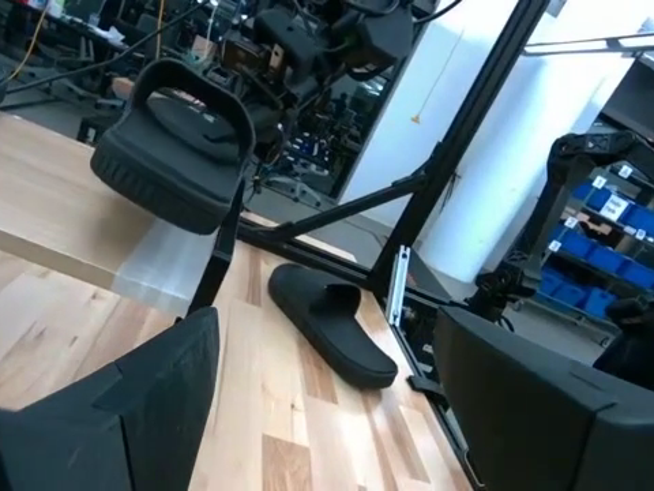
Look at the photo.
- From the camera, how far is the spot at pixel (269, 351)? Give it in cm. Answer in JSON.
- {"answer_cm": 51.1}
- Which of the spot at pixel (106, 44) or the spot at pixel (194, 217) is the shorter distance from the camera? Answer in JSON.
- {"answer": "spot at pixel (194, 217)"}
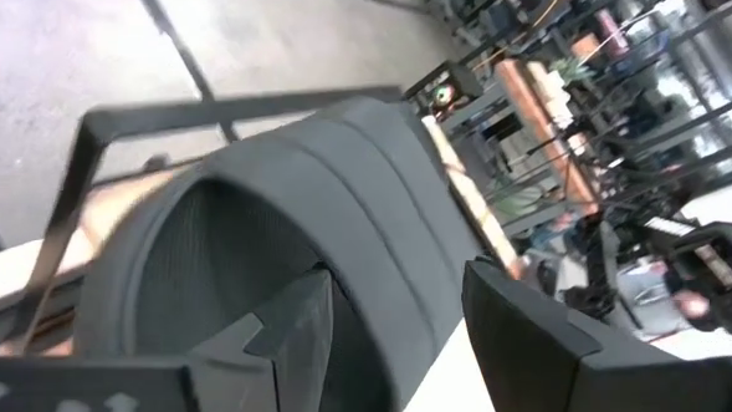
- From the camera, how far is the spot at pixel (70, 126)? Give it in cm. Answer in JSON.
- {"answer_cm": 121.1}
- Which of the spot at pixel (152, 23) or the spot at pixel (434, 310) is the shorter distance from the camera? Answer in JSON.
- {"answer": "spot at pixel (434, 310)"}
